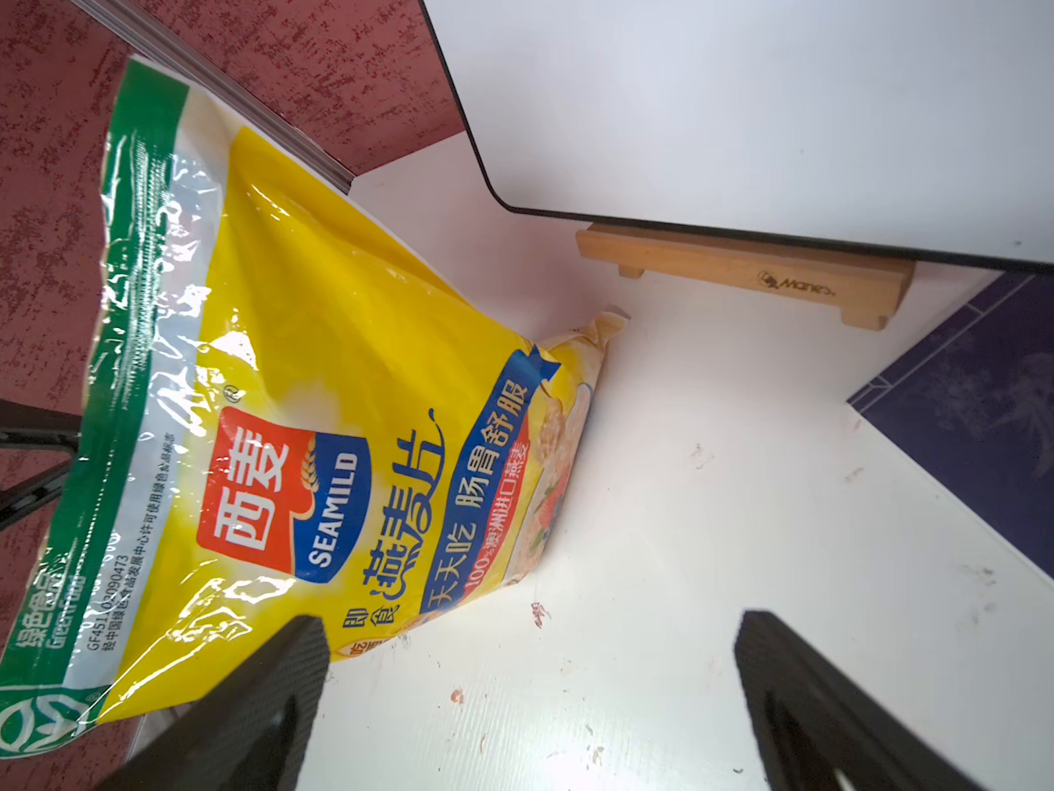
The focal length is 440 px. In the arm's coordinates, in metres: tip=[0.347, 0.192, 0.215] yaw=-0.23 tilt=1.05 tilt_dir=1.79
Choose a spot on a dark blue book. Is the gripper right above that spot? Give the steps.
Dark blue book: at (1022, 402)
Going straight down, the gripper lands at: (748, 624)
Error right in the image: about 0.133 m
Error up in the image: about 0.086 m
Image right, in the arm's axes = (cos(yaw), sin(yaw)) = (cos(-0.23), sin(-0.23)) = (0.974, -0.228)
Image up, in the arm's axes = (-sin(yaw), cos(yaw)) = (0.228, 0.974)
Move = error right * image right + error up * image up = 0.133 * (0.974, -0.228) + 0.086 * (0.228, 0.974) = (0.149, 0.053) m
Target = tip + move = (0.347, 0.192) + (0.149, 0.053) = (0.496, 0.245) m
Distance to move = sqrt(0.149^2 + 0.053^2) = 0.158 m
Lined up (within 0.02 m)? 0.158 >= 0.02, so no
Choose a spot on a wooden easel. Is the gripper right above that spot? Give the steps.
Wooden easel: at (864, 284)
Going straight down, the gripper lands at: (748, 624)
Error right in the image: about 0.089 m
Error up in the image: about 0.135 m
Image right, in the arm's axes = (cos(yaw), sin(yaw)) = (cos(-0.23), sin(-0.23)) = (0.974, -0.228)
Image up, in the arm's axes = (-sin(yaw), cos(yaw)) = (0.228, 0.974)
Move = error right * image right + error up * image up = 0.089 * (0.974, -0.228) + 0.135 * (0.228, 0.974) = (0.117, 0.111) m
Target = tip + move = (0.347, 0.192) + (0.117, 0.111) = (0.464, 0.303) m
Distance to move = sqrt(0.117^2 + 0.111^2) = 0.161 m
Lined up (within 0.02 m)? 0.161 >= 0.02, so no
